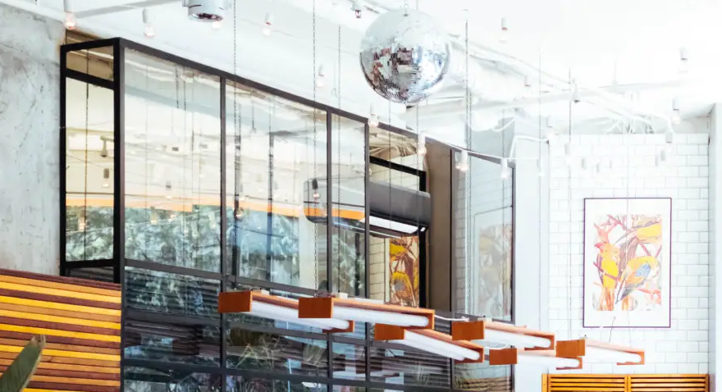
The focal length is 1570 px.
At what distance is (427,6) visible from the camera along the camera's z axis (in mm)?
12108

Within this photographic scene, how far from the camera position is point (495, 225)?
15249mm

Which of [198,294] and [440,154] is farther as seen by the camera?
[440,154]

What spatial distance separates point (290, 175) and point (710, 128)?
15.9ft

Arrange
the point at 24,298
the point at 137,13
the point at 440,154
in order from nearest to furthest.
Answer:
1. the point at 24,298
2. the point at 137,13
3. the point at 440,154

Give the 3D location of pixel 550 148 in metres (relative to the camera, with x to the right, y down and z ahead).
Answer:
(1.88, -0.48, 15.46)

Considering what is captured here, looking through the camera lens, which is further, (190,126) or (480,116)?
(480,116)

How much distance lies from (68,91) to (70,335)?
6.04 ft

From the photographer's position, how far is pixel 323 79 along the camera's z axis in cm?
1345

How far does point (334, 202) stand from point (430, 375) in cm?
228

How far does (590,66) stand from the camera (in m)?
14.0

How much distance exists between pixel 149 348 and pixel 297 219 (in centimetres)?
210

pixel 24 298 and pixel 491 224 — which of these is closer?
pixel 24 298

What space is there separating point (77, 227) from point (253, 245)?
167 cm

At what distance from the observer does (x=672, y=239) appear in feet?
49.6

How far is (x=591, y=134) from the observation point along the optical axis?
15.8 meters

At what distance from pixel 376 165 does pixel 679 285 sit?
331cm

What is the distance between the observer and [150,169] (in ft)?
36.1

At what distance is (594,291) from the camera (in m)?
15.2

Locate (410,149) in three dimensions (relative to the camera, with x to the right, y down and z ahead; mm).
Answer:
(462, -429, 14574)

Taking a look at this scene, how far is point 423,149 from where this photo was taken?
1109cm

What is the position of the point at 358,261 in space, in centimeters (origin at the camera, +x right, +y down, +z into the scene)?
(-1, 55, 1338)

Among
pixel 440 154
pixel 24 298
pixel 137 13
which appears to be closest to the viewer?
pixel 24 298
